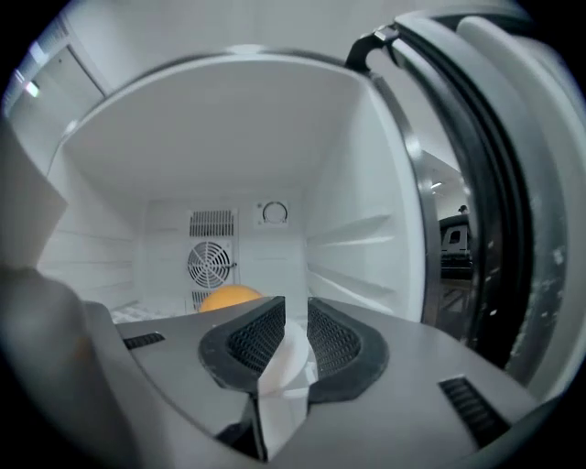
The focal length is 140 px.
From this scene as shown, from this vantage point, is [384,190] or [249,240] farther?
[249,240]

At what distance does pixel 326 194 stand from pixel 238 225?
0.17 metres

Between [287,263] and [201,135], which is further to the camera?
[287,263]

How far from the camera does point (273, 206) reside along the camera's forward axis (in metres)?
0.26

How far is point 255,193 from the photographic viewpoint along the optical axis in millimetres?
244

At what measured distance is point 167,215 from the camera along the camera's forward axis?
22.7cm

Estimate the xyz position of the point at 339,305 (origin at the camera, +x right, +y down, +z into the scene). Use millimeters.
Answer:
(32, 53, 88)

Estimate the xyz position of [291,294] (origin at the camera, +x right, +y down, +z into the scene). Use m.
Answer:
(-0.004, 0.116, 0.239)

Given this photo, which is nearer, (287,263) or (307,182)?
(307,182)

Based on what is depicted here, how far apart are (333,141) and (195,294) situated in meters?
0.32

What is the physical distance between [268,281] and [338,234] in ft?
0.55

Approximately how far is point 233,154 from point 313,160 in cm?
9.9

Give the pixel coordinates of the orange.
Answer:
(229, 298)

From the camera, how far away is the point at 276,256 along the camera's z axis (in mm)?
248

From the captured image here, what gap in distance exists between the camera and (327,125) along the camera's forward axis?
0.355ft

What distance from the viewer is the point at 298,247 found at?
0.833 feet

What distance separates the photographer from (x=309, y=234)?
0.23m

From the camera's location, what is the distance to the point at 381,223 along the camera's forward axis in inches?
2.95
